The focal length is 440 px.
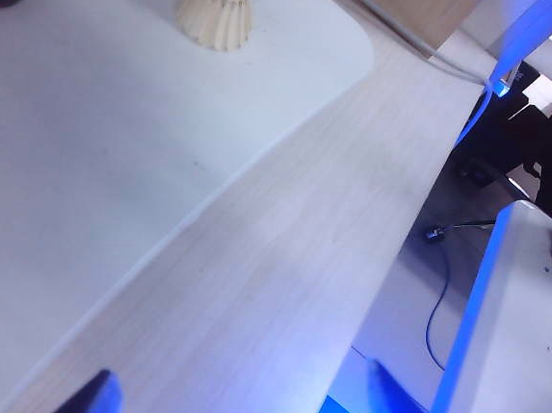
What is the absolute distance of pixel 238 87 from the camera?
0.34 metres

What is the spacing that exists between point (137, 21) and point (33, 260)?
7.69 inches

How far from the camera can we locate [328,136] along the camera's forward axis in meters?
0.44

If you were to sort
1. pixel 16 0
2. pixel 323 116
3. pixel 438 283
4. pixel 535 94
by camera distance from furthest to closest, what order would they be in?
pixel 535 94 → pixel 438 283 → pixel 323 116 → pixel 16 0

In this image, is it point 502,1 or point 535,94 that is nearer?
point 502,1

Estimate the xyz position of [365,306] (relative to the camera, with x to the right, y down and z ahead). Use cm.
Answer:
(7.6, 8.5, 36.9)

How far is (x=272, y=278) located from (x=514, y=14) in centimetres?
50.3

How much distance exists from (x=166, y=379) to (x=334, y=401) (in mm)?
760

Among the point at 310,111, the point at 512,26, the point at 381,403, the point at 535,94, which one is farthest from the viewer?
the point at 535,94

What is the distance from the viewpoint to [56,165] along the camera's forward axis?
10.15 inches

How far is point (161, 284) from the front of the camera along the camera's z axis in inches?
12.23

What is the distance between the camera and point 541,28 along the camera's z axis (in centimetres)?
57.3

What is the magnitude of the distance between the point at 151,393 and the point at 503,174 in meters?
1.60

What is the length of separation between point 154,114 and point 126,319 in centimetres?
13.9

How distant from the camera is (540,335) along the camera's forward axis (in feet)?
1.38

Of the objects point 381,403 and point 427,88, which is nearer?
point 381,403

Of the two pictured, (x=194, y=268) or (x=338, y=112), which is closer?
(x=194, y=268)

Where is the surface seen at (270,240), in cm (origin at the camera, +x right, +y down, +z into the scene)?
(-0.5, 2.8, 36.0)

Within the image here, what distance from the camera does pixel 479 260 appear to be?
1468mm

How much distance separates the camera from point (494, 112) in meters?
1.51

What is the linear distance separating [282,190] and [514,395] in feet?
0.88

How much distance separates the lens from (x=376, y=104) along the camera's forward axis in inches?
19.35

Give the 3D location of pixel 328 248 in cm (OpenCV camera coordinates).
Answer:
(4.5, 3.7, 37.9)
